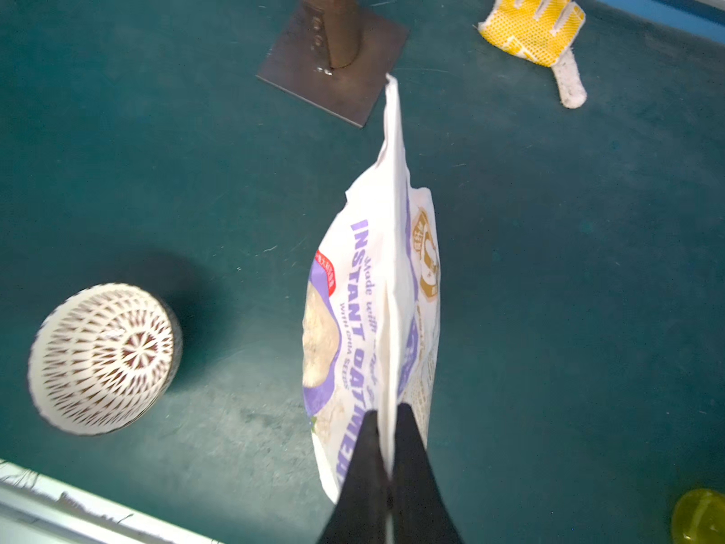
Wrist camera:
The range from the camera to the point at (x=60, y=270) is 33.2 centimetres.
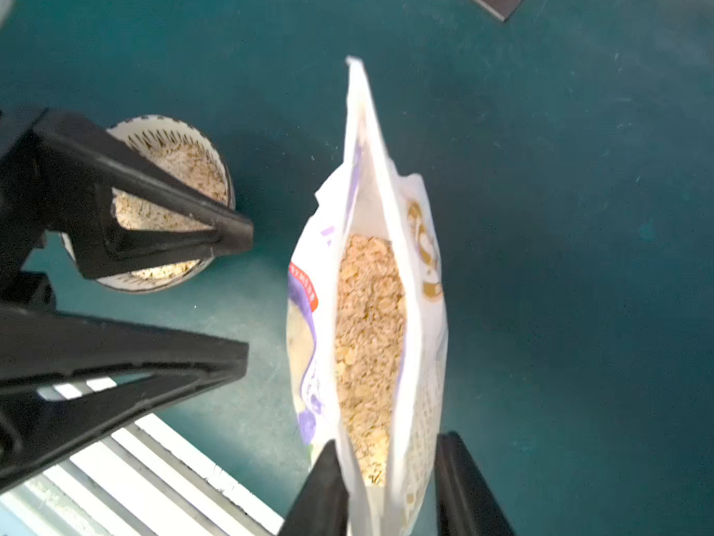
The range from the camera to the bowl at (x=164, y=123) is 25.9 centimetres.
